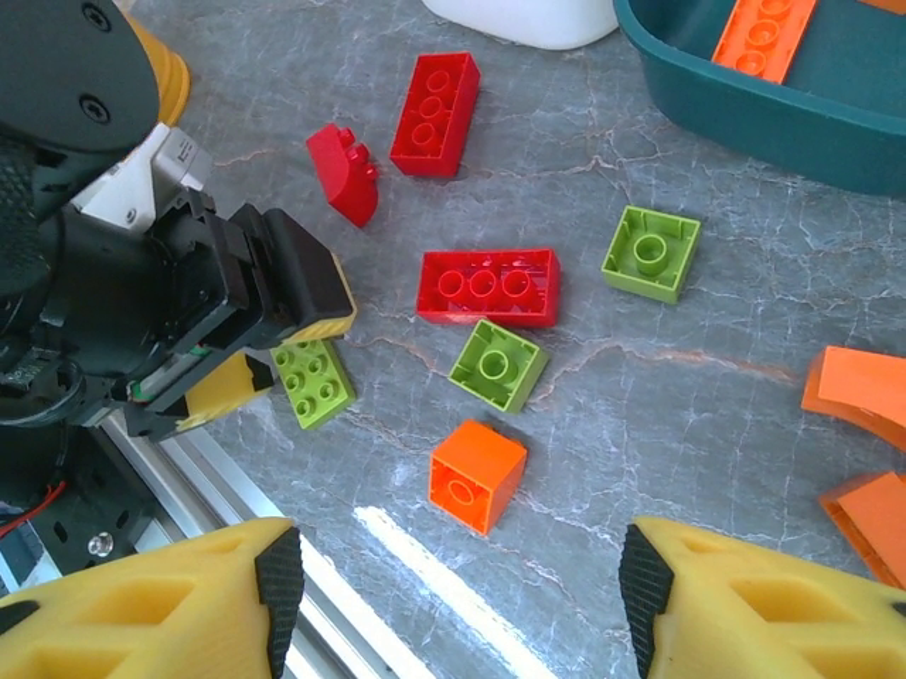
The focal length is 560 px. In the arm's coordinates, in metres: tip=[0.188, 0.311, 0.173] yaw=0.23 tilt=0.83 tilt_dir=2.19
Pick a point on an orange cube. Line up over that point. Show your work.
Orange cube: at (476, 477)
Where the gripper would land: (604, 519)
Error right in the image ≈ -0.045 m
Error up in the image ≈ 0.017 m
Image right, in the arm's axes = (cos(yaw), sin(yaw)) = (cos(0.23), sin(0.23)) = (0.974, 0.228)
Image up, in the arm's axes = (-sin(yaw), cos(yaw)) = (-0.228, 0.974)
Move = error right × image right + error up × image up = -0.045 × (0.974, 0.228) + 0.017 × (-0.228, 0.974) = (-0.048, 0.006) m
New position = tip + move = (0.188, 0.311) + (-0.048, 0.006) = (0.140, 0.317) m
Distance to move = √((-0.048)² + 0.006²) = 0.048 m
Lined up already (within 0.02 m)? 0.048 ≥ 0.02, so no
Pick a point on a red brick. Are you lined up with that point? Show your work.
Red brick: at (487, 286)
Where the gripper would land: (604, 519)
Error right in the image ≈ -0.044 m
Error up in the image ≈ 0.106 m
Image right, in the arm's axes = (cos(yaw), sin(yaw)) = (cos(0.23), sin(0.23)) = (0.974, 0.228)
Image up, in the arm's axes = (-sin(yaw), cos(yaw)) = (-0.228, 0.974)
Move = error right × image right + error up × image up = -0.044 × (0.974, 0.228) + 0.106 × (-0.228, 0.974) = (-0.067, 0.093) m
New position = tip + move = (0.188, 0.311) + (-0.067, 0.093) = (0.121, 0.404) m
Distance to move = √((-0.067)² + 0.093²) = 0.115 m
Lined up (within 0.02 m)? 0.115 ≥ 0.02, so no
